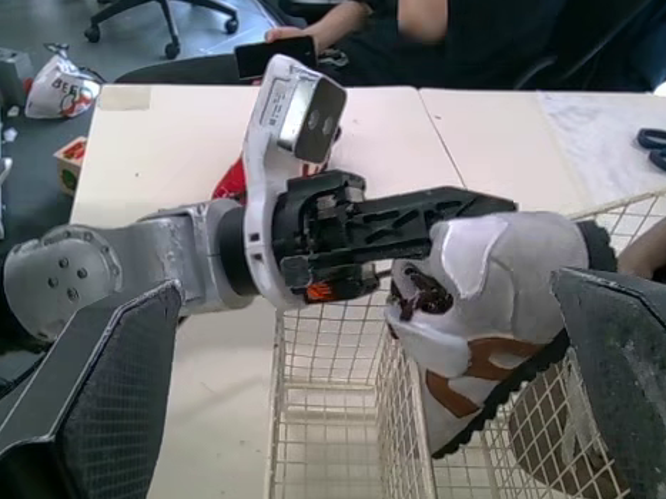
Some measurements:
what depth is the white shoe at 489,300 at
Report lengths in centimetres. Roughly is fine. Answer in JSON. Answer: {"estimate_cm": 20}
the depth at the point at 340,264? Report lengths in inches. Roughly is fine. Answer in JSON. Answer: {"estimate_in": 10}
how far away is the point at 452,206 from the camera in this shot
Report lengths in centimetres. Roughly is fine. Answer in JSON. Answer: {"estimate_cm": 23}
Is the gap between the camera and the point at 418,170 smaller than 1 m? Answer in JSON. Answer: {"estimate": true}
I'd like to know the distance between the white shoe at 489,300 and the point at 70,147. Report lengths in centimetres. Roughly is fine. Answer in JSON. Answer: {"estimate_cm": 162}
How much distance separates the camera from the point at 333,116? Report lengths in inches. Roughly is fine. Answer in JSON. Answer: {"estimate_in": 11}
